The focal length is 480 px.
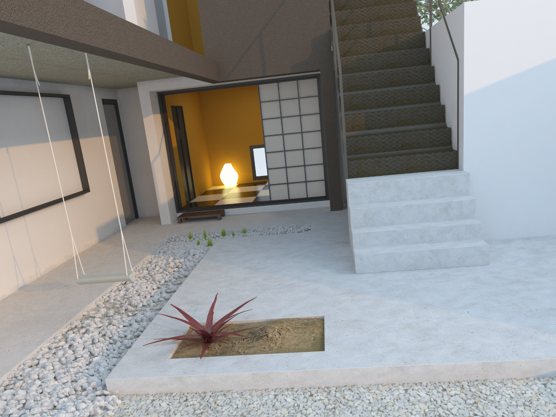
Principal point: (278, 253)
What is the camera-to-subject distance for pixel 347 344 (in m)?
3.06

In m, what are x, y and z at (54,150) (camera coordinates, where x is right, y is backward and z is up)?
(-2.78, -5.97, 1.28)

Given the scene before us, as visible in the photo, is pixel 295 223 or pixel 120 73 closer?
pixel 120 73

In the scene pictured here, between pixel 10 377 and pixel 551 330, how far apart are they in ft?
11.7

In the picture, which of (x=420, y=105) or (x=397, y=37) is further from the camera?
(x=397, y=37)

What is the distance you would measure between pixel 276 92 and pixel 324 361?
5.55m

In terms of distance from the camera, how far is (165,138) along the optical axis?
7.69m

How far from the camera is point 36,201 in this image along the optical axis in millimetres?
5519

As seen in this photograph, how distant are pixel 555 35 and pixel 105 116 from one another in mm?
6185

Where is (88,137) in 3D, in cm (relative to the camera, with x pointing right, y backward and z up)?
(-273, -689, 167)

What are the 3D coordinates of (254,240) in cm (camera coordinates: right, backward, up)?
(-29, -588, 16)

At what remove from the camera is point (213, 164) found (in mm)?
10559

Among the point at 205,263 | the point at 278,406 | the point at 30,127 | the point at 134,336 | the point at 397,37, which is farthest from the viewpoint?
the point at 397,37

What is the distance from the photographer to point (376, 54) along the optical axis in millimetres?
5794

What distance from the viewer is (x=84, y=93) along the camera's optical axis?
22.6ft

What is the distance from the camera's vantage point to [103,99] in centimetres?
753

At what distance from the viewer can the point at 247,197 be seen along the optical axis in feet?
28.4

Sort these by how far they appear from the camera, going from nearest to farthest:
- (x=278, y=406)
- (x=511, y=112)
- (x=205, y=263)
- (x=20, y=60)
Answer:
1. (x=278, y=406)
2. (x=20, y=60)
3. (x=511, y=112)
4. (x=205, y=263)

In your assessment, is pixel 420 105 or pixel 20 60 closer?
pixel 20 60

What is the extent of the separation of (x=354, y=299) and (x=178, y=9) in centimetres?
768

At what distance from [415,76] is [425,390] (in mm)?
4147

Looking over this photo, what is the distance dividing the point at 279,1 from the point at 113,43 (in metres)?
3.76

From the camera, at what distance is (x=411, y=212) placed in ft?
14.9
